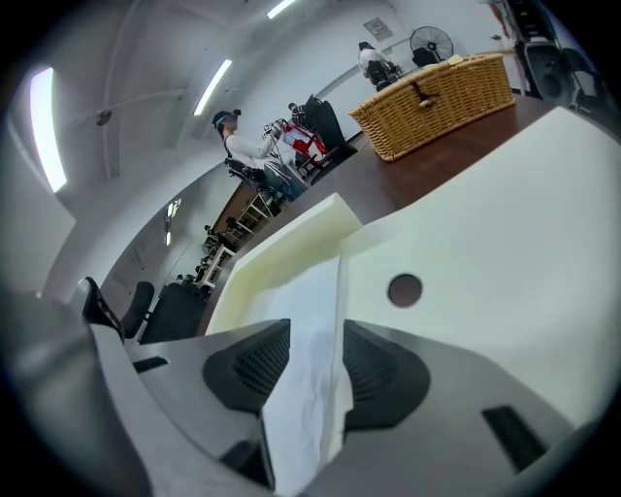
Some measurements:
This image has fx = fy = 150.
farther of the surface at <372, 157> and the surface at <248, 198> ... The surface at <248, 198>.
the surface at <210, 266> observed depth ... 2.21 m.
nearest to cam (the surface at <243, 186>|the surface at <196, 137>) ... The surface at <196, 137>.
lens-to-surface at <259, 151> distance ... 1.05 m.
the surface at <283, 188> depth estimate ... 1.27 m.
line length the surface at <259, 151> to the surface at <210, 266> ... 2.09 m.
